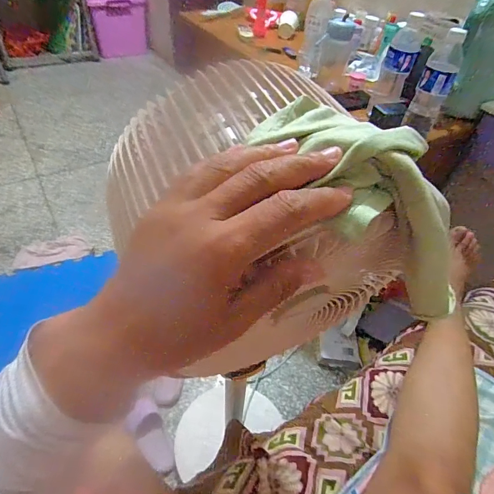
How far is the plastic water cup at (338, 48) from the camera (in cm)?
95.3
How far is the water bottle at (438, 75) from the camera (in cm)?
70.0
